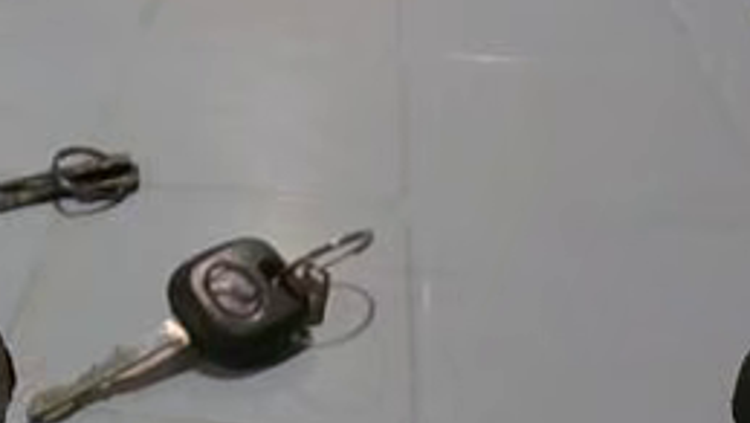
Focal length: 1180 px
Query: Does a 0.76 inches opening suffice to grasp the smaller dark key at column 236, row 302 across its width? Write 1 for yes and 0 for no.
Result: 0
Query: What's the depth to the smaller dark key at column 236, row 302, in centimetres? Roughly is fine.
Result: 31
